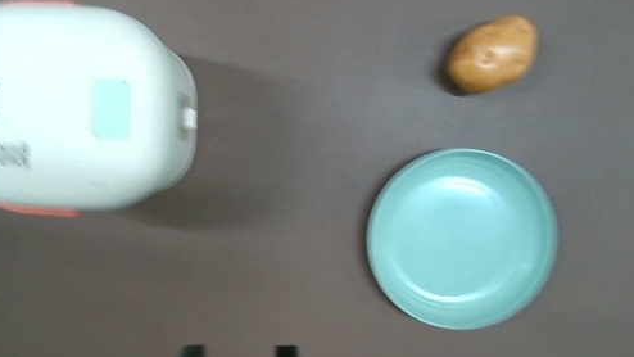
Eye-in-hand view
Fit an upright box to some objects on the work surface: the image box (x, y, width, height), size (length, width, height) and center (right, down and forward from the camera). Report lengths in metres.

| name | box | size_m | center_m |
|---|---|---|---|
| brown potato | [447, 15, 91, 79] | [0.089, 0.064, 0.051] | [0.177, -0.126, 0.534] |
| turquoise plate | [367, 149, 190, 181] | [0.200, 0.194, 0.020] | [0.157, 0.067, 0.560] |

